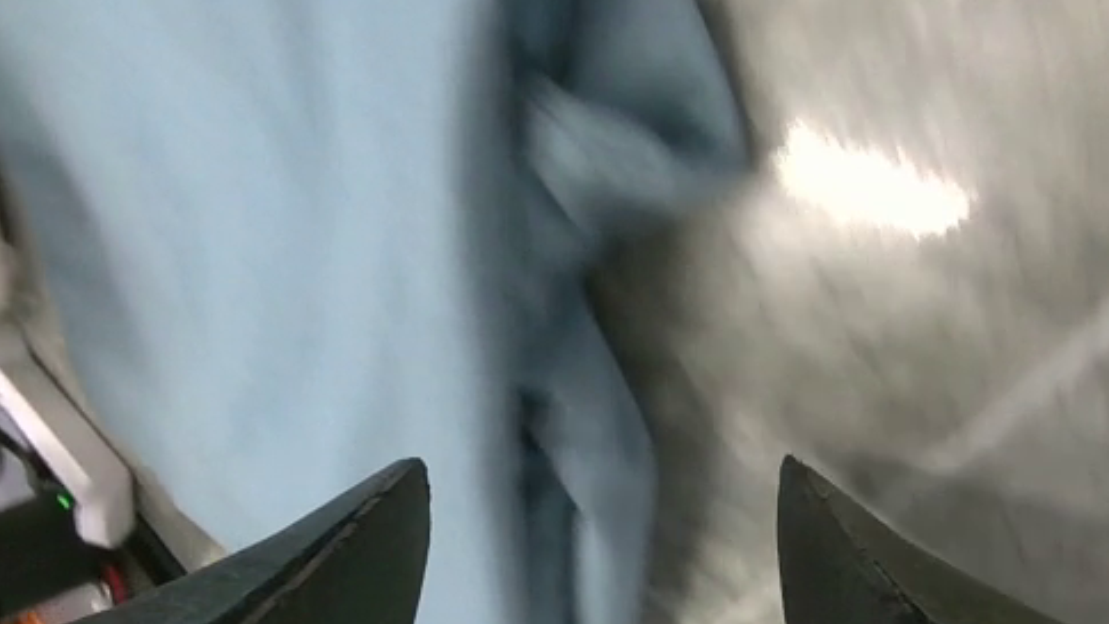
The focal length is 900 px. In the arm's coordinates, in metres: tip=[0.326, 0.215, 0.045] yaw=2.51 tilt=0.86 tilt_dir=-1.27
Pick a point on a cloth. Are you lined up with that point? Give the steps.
Cloth: pixel (330, 94)
Spot straight below the gripper: (710, 424)
Error right in the image ≈ -0.060 m
Error up in the image ≈ 0.059 m
Image right, in the arm's axes = (cos(yaw), sin(yaw)) = (cos(2.51), sin(2.51)) = (-0.807, 0.590)
Image up, in the arm's axes = (-sin(yaw), cos(yaw)) = (-0.590, -0.807)
Move = error right · image right + error up · image up = -0.060 · (-0.807, 0.590) + 0.059 · (-0.590, -0.807) = (0.014, -0.083) m
New position = tip + move = (0.326, 0.215) + (0.014, -0.083) = (0.340, 0.132) m
Distance to move = √(0.014² + (-0.083)²) = 0.084 m
Lined up (within 0.02 m)? 0.084 ≥ 0.02, so no
